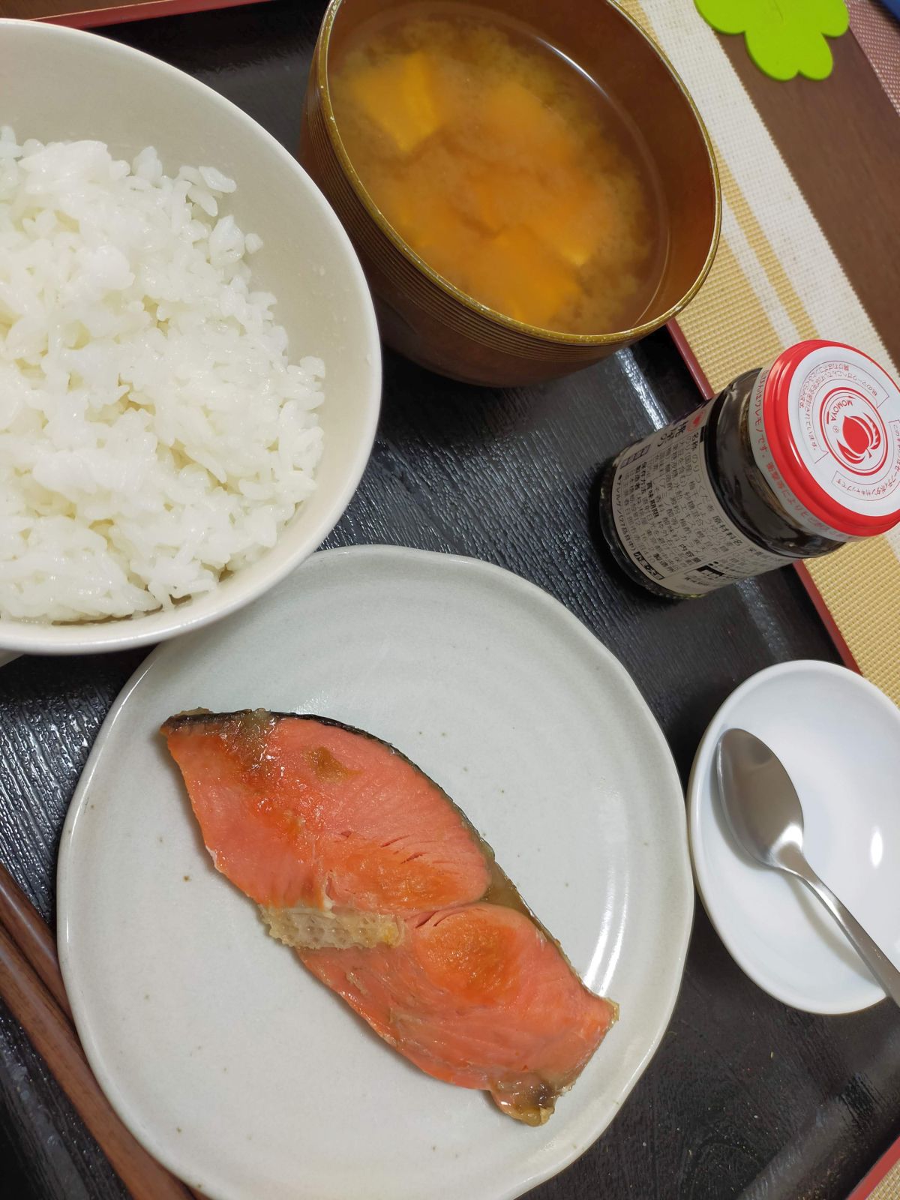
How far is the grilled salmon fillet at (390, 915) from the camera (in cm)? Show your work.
Edge pixels: (167, 718), (555, 1106)
Physical size ≈ 16.4 cm
Size in pixels = √((555 − 167)² + (1106 − 718)²) = 549 px
Focal length ≈ 1050 px
Depth = focal length × physical size ÷ size in pixels = 1050 × 16.4 ÷ 549 = 31.4 cm
